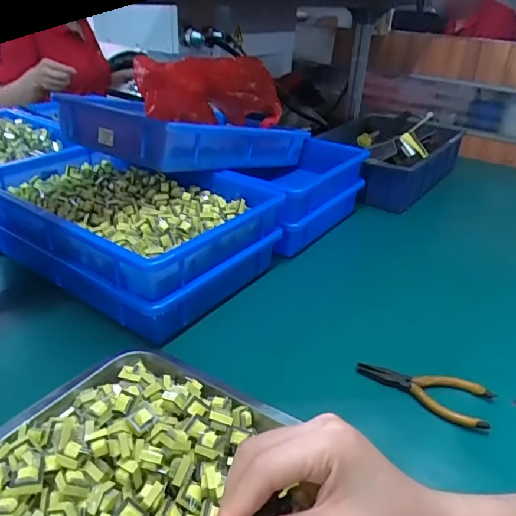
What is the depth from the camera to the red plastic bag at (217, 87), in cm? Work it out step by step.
Edges: (138, 90), (276, 92)
Physical size across the view ~ 22.8 cm
Size in the image = sqrt((276 - 138)**2 + (92 - 90)**2) = 138 px
Focal length ~ 460 px
Depth = focal length * physical size / size in the image = 460 * 22.8 / 138 = 76.0 cm
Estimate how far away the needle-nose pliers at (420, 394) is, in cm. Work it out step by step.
Edges: (357, 363), (490, 398)
Physical size across the view ~ 13.7 cm
Size in the image = sqrt((490 - 357)**2 + (398 - 363)**2) = 138 px
Depth = focal length * physical size / size in the image = 460 * 13.7 / 138 = 45.7 cm
